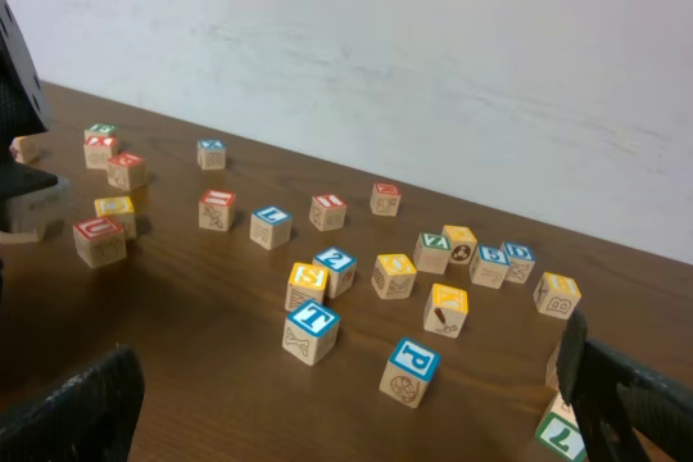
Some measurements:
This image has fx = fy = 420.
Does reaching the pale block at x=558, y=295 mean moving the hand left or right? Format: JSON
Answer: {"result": "right"}
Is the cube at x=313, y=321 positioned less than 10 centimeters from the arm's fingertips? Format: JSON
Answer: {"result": false}
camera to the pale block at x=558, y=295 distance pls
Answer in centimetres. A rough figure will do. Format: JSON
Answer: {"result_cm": 40}
